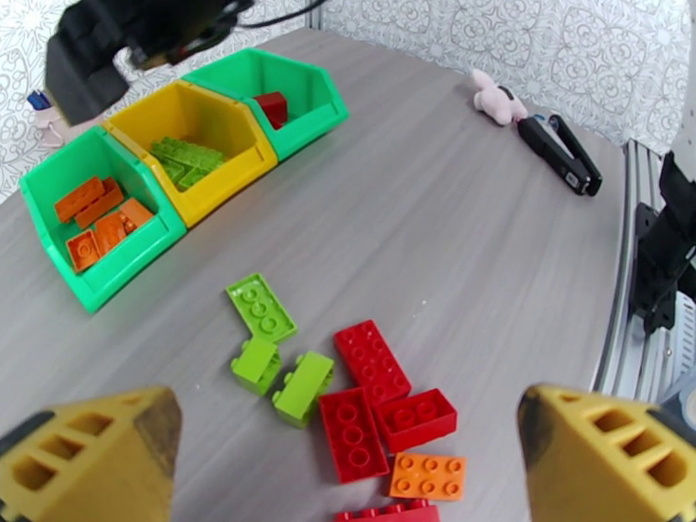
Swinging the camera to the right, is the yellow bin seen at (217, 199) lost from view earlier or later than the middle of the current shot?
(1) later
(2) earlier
(2) earlier
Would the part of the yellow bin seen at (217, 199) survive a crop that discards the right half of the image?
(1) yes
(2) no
(1) yes
